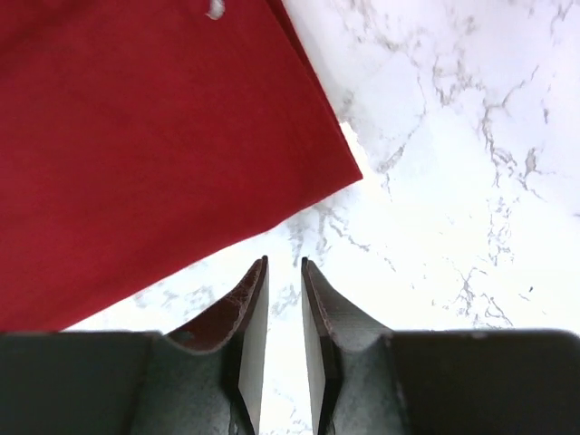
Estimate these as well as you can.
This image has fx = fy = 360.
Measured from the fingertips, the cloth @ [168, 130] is 9 cm away.
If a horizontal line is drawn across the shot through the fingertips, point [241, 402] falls below it.
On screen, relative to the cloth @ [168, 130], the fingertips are lower.
